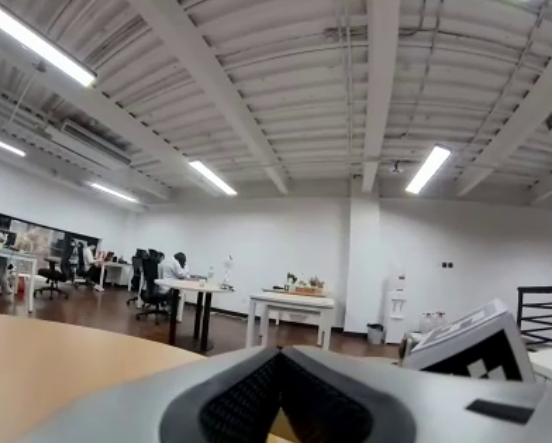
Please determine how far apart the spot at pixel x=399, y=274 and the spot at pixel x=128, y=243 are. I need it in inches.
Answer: Approx. 231.9 inches
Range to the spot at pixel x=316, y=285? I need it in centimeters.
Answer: Approx. 323.3 centimeters
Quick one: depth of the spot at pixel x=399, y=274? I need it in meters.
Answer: Approx. 3.294 meters
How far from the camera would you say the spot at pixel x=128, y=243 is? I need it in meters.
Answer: Approx. 4.539 meters
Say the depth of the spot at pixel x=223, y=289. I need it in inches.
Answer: Approx. 79.8 inches
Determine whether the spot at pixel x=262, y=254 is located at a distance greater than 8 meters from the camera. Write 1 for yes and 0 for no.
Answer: 0
